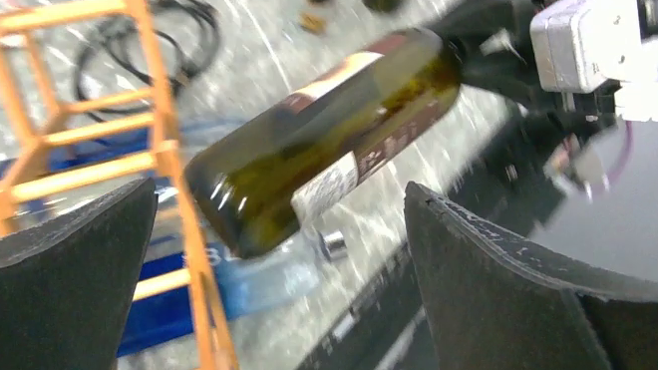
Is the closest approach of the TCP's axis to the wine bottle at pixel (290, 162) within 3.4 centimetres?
No.
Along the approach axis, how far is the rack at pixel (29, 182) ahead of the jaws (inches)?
About 3.1 inches.
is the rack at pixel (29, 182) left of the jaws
Yes.
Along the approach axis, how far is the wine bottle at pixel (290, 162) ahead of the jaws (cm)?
Roughly 6.0 centimetres.
